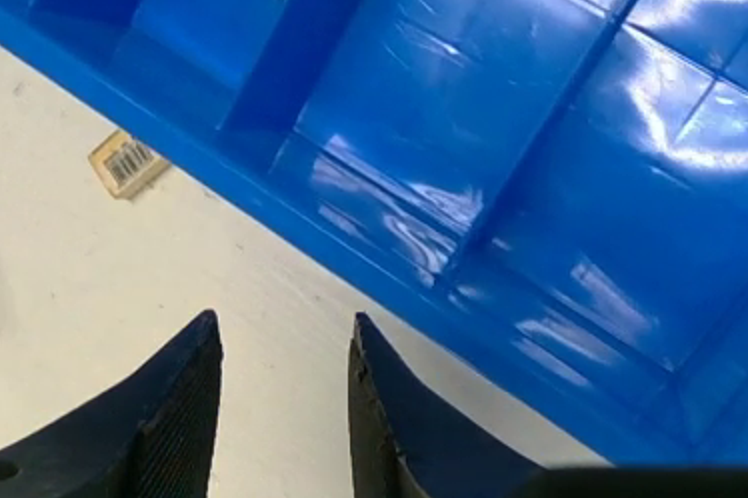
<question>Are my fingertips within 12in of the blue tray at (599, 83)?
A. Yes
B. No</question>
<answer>A</answer>
